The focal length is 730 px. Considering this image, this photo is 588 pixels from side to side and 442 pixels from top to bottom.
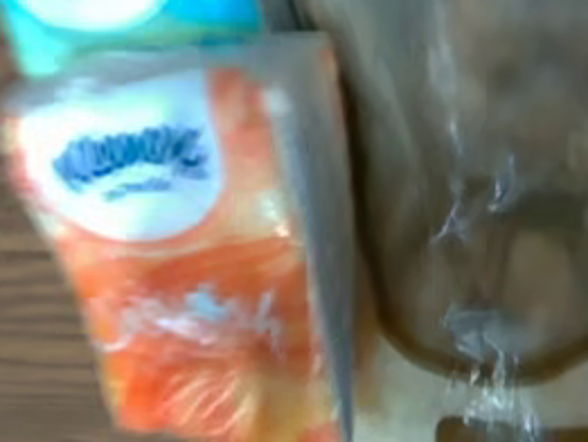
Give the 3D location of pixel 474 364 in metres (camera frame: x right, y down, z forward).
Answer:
(0.034, 0.027, 0.138)

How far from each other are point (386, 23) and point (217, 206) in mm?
43

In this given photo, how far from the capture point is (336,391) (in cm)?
12.3

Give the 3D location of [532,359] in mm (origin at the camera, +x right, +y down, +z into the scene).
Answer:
(44, 26, 136)

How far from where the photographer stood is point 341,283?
0.397 feet

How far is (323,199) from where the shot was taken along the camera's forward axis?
4.48 inches

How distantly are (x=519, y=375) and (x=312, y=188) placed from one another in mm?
58

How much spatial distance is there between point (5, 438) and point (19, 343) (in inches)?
1.64

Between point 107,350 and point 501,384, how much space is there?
7.3 cm

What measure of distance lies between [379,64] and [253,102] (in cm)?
3.3

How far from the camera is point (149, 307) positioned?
12.6 centimetres

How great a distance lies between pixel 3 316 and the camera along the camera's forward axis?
0.206m

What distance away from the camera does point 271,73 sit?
10.3 cm

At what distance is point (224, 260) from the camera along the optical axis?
11.5 centimetres

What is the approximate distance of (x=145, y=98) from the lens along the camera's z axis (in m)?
0.107

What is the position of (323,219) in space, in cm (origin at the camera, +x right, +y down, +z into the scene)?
(0.4, 0.0, 11.4)

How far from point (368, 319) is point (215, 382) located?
32 millimetres

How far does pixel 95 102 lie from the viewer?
11.1 centimetres
